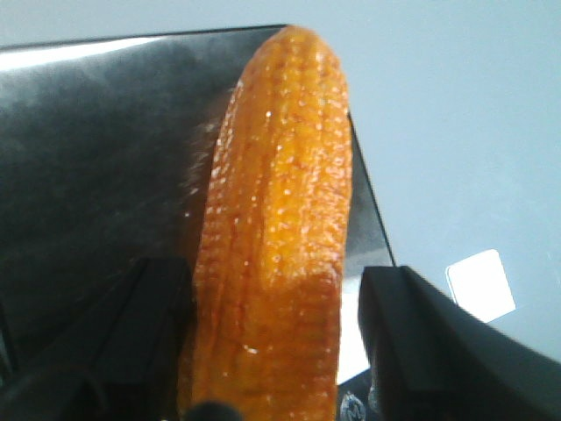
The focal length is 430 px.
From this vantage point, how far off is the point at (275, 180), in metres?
0.114 m.
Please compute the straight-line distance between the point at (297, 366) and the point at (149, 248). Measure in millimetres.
62 mm.
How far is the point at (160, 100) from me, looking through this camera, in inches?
5.8 in.
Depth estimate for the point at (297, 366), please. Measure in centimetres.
10.3 cm.
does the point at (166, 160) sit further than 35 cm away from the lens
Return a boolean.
False
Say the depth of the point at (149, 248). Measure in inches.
5.4 in.
